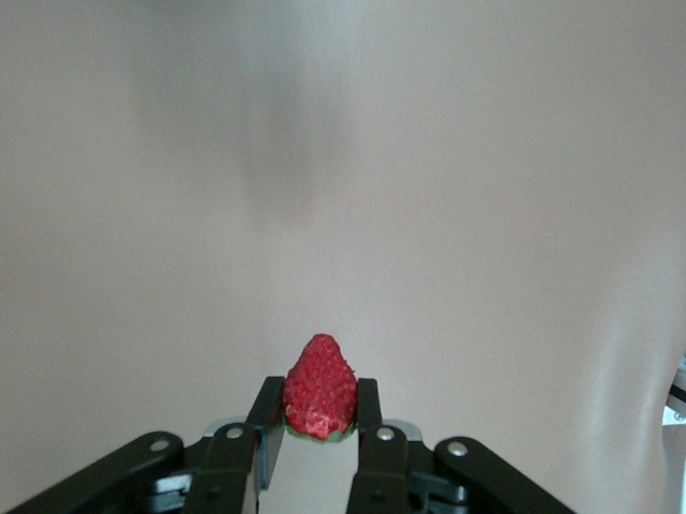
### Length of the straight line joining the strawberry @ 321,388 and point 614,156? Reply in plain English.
Approximately 30.9cm.

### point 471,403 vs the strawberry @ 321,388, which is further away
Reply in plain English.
The more distant is point 471,403.

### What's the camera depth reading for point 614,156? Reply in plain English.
32.0cm or so.

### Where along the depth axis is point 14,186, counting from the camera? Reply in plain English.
Estimated at 27.5cm.

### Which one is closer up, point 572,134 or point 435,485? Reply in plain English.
Looks like point 435,485.

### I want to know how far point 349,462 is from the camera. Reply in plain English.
34.5cm or so.

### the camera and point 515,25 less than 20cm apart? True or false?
false

